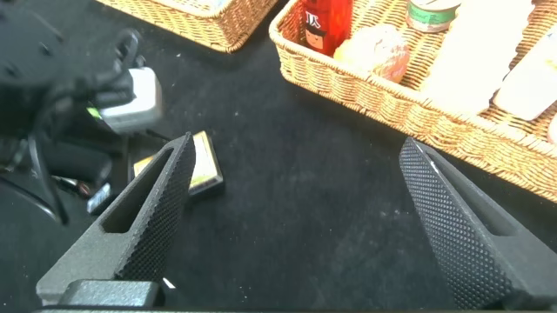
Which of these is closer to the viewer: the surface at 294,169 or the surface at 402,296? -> the surface at 402,296
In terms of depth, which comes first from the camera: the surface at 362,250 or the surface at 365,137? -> the surface at 362,250
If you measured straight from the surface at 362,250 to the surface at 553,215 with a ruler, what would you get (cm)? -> 16.6 cm
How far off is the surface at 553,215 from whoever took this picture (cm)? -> 24.3 cm
